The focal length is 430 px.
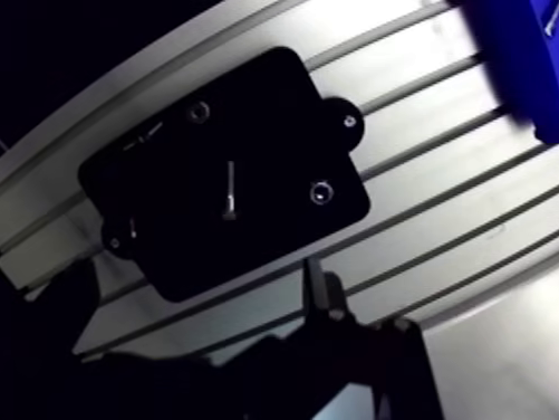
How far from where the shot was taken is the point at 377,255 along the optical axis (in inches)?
14.82

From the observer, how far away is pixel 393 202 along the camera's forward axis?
13.96 inches

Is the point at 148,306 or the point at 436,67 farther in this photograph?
the point at 148,306

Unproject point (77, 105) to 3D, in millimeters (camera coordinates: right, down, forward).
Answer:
(-165, -87, 316)

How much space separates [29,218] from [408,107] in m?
0.35

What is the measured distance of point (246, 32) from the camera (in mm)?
296

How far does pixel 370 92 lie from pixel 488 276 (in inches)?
8.77

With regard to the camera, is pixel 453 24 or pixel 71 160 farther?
pixel 71 160

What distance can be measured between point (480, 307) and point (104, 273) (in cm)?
37.4

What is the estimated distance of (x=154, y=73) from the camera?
1.027 ft

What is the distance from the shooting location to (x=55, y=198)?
13.72 inches

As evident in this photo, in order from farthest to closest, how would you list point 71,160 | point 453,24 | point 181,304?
1. point 181,304
2. point 71,160
3. point 453,24

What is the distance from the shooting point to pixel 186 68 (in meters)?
0.31

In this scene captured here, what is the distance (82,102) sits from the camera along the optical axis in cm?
31.5

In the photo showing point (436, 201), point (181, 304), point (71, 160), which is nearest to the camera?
point (71, 160)

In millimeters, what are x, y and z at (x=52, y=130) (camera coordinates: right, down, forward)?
(-192, -69, 323)

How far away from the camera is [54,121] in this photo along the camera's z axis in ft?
1.05

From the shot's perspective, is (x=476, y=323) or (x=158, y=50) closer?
(x=158, y=50)

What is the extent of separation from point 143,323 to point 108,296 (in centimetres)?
4.4

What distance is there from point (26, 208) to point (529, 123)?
1.522ft

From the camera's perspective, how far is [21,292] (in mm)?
395

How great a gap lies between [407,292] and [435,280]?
2.9 centimetres

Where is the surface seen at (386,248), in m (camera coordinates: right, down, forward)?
(0.096, 0.034, 0.374)
